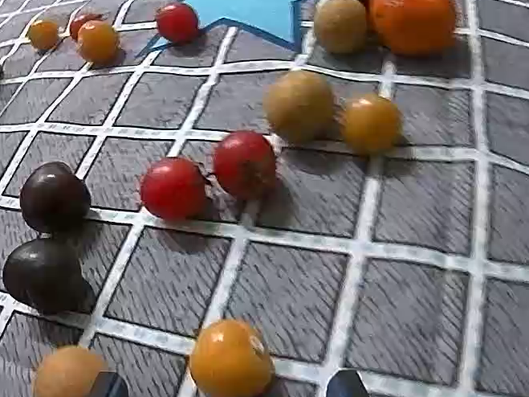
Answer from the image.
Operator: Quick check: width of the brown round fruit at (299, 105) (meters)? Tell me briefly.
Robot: Probably around 0.025 m.
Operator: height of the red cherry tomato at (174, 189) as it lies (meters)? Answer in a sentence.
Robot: It's 0.017 m tall.
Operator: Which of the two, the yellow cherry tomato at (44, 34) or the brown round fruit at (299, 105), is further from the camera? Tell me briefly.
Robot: Probably the yellow cherry tomato.
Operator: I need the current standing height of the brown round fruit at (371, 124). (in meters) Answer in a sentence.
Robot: It's 0.017 m tall.
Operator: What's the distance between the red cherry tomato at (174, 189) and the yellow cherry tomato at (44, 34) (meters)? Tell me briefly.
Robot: Roughly 0.178 m.
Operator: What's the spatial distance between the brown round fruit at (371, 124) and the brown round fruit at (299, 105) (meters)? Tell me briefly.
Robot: 0.026 m
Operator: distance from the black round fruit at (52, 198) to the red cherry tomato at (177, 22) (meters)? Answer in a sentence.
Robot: I'd say 0.117 m.
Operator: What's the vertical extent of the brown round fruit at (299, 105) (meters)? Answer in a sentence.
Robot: I'd say 0.022 m.
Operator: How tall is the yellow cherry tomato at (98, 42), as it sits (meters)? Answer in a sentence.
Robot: It stands 0.017 m high.
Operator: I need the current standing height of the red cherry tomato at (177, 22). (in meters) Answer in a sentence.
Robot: Its top is 0.016 m up.
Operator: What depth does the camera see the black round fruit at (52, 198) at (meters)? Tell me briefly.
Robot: Around 0.173 m.
